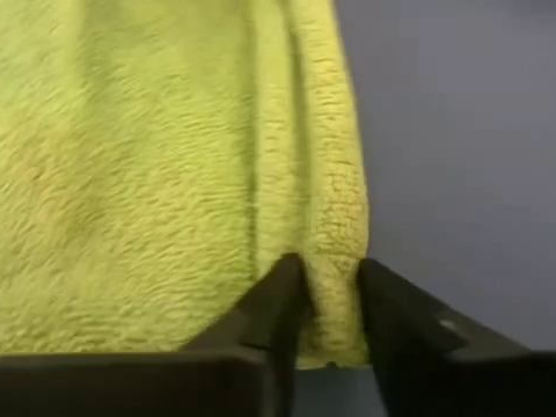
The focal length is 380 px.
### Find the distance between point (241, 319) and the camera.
approximately 69 mm

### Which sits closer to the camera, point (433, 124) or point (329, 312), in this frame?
point (329, 312)

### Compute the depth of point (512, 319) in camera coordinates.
approximately 100 mm

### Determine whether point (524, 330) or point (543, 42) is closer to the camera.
point (524, 330)

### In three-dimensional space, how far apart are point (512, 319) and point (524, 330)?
approximately 4 mm

